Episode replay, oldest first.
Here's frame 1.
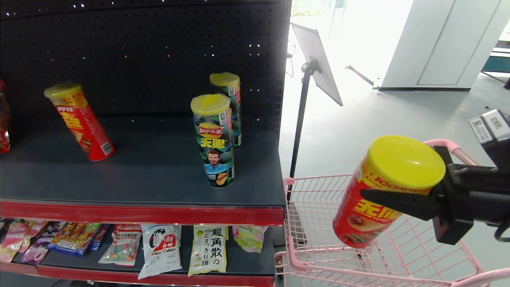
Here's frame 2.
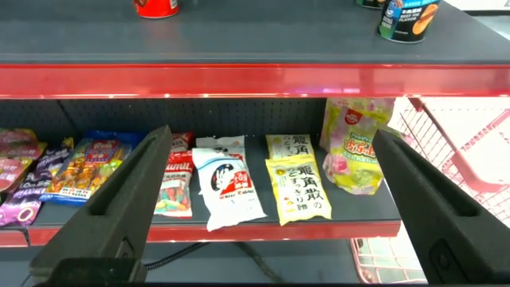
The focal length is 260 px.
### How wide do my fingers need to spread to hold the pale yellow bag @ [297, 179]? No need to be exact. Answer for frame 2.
11 cm.

